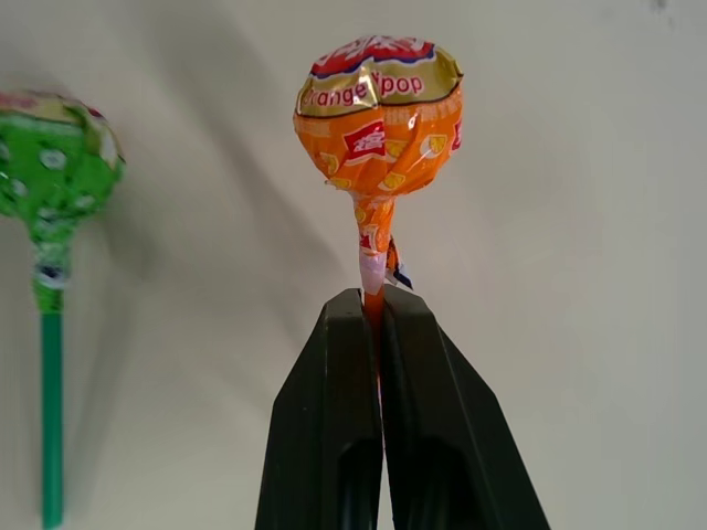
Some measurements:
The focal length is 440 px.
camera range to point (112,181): 10.9 cm
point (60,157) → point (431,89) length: 8.6 cm
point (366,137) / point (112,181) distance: 6.8 cm
